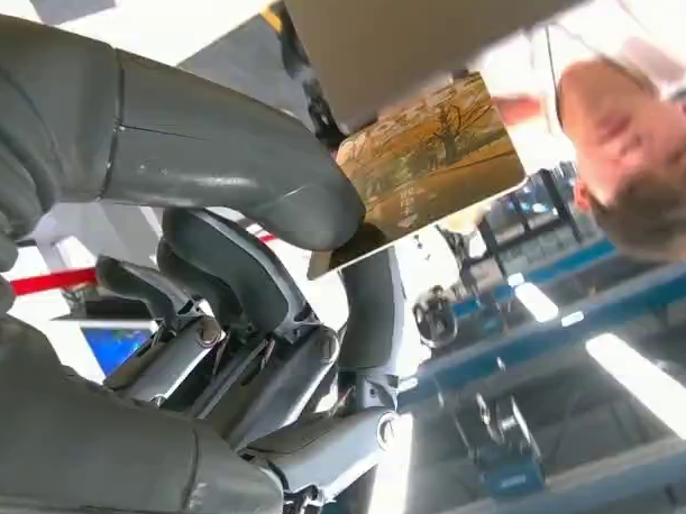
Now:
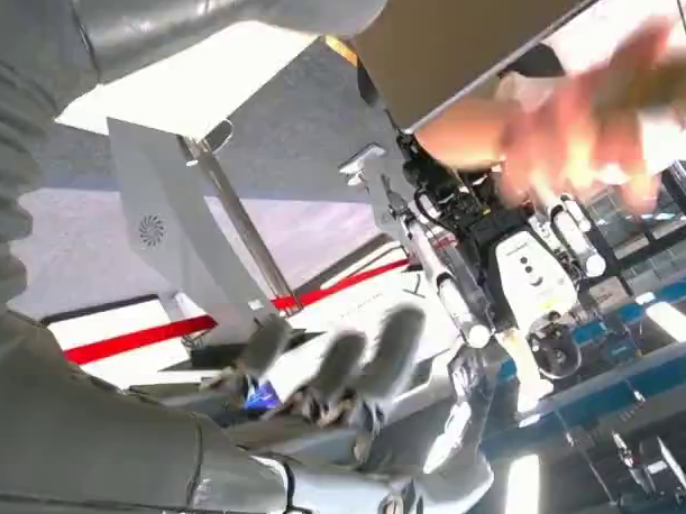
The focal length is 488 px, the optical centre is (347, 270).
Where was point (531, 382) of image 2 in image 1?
[413, 349]
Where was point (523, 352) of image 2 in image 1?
[409, 322]
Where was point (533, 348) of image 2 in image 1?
[418, 318]
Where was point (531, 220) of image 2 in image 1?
hidden
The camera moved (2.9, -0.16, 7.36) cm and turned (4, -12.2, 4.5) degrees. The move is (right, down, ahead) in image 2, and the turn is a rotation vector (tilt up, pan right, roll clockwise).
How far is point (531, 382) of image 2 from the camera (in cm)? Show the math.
Match in image 1: (413, 349)
Lens distortion: small
With the camera's turn undone = (413, 349) rotated by (-4, 12.2, -4.5) degrees = (533, 380)
Shift in x = 533 - 531 = 2 px, too small to triangulate
Depth ≈ 194.3 cm
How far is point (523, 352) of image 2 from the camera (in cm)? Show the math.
Match in image 1: (409, 322)
Lens distortion: small
With the camera's turn undone = (409, 322) rotated by (-4, 12.2, -4.5) degrees = (526, 351)
Shift in x = 526 - 523 = 3 px, too small to triangulate
Depth ≈ 193.9 cm
